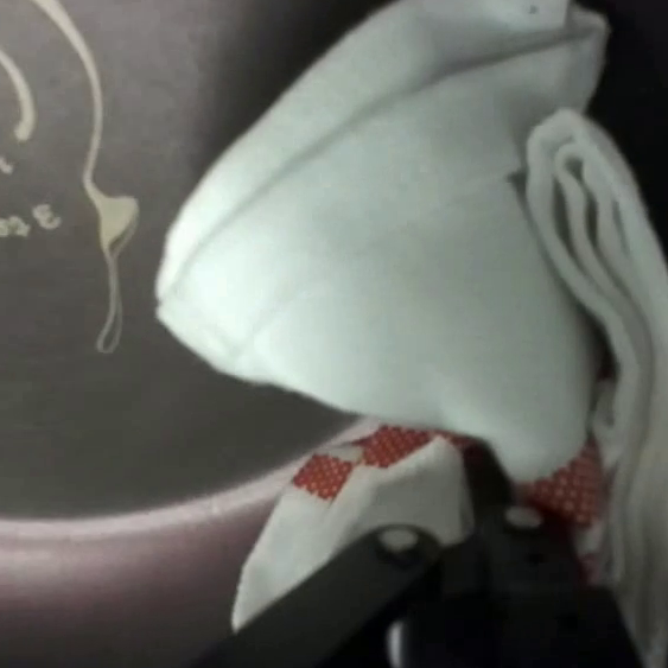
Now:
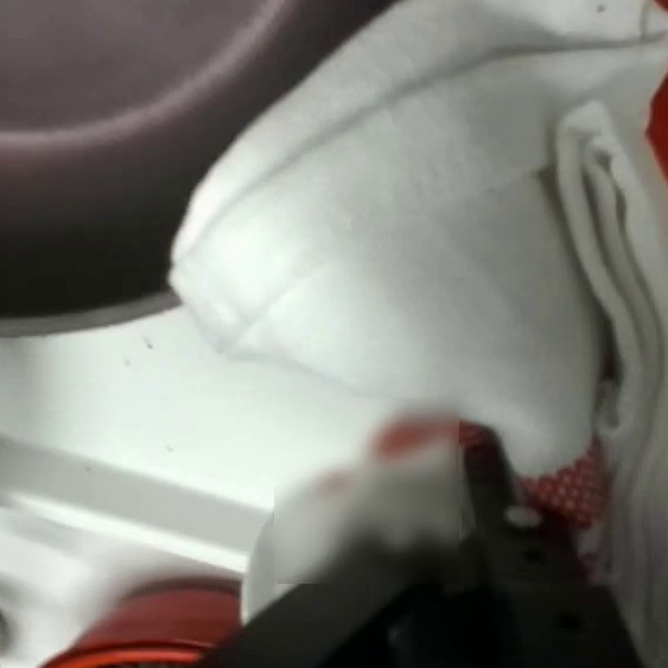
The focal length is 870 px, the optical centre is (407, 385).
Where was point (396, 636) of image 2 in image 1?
on the gripper
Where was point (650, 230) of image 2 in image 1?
moved
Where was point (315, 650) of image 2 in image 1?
on the gripper
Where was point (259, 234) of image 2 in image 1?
moved
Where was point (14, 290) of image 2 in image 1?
out of view
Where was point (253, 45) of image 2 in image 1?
hidden
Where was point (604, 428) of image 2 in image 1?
moved
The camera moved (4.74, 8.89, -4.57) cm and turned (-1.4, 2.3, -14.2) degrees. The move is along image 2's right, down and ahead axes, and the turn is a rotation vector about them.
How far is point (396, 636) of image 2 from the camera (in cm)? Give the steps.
Match in image 1: it moves with the camera, so can't triangulate
Estimated depth ≈ 11.4 cm
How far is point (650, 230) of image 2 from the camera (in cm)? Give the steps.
Match in image 1: it moved, so can't triangulate
Estimated depth ≈ 13.5 cm
